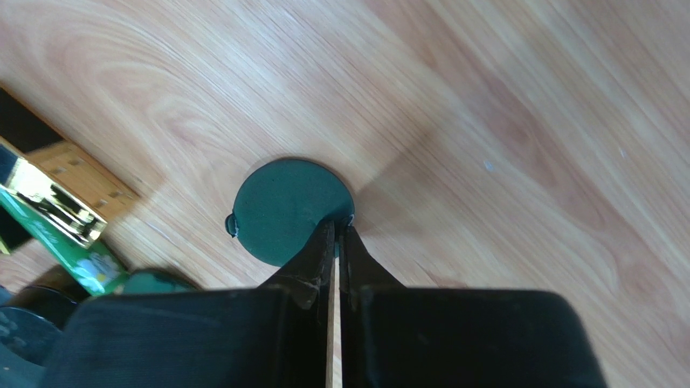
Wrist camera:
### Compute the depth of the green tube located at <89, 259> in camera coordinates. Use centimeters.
It's roughly 16.7 centimeters from the lens.

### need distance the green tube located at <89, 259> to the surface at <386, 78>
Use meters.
Roughly 0.162 meters in a straight line.

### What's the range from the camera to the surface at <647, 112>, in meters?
It's roughly 0.114 meters from the lens.

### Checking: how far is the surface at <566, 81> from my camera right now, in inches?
Close to 4.5 inches.

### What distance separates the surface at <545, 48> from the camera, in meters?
It's roughly 0.110 meters from the lens.

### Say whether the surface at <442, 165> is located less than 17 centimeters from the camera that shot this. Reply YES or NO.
YES.

